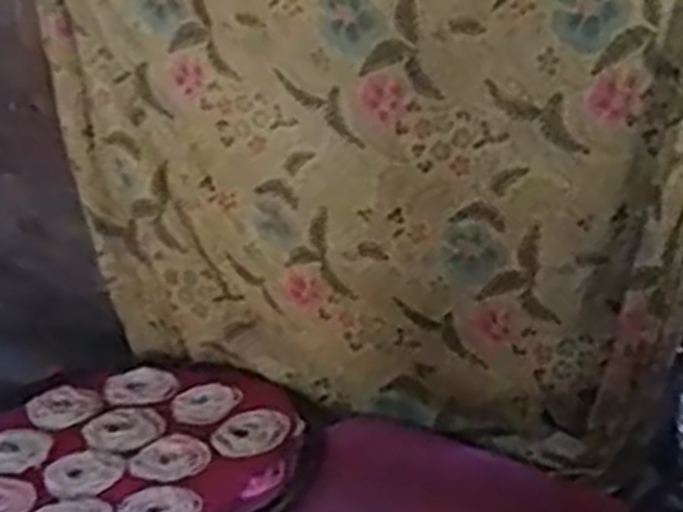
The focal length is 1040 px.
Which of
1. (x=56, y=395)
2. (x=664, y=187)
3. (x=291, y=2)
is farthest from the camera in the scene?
(x=56, y=395)

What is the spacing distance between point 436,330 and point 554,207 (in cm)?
19.7

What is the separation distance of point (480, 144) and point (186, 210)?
40.6 centimetres

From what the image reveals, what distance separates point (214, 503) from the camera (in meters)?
1.01

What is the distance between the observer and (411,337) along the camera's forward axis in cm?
114.2

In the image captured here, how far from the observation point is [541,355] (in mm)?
1069

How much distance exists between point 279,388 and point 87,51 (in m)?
0.47

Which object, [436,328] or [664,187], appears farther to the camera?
[436,328]

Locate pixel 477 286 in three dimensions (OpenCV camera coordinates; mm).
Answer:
(139, 31, 1065)

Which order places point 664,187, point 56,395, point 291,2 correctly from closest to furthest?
point 664,187 < point 291,2 < point 56,395

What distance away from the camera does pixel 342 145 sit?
1.09 m

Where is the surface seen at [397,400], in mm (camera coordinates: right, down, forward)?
(65, 166, 1195)

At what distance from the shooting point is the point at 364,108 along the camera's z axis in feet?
3.52

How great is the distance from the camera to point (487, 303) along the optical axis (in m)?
1.07

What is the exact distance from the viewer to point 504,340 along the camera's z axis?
1.08m

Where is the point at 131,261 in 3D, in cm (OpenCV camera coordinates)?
(-26.7, 0.7, 133.7)

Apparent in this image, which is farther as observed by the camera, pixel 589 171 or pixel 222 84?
pixel 222 84

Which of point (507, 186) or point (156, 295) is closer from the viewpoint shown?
point (507, 186)

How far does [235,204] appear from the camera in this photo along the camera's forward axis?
122.6 cm

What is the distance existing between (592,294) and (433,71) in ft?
0.89

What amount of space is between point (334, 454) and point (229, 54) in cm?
44.3

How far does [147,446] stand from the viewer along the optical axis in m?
1.11

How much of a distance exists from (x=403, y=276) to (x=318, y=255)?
11.3cm
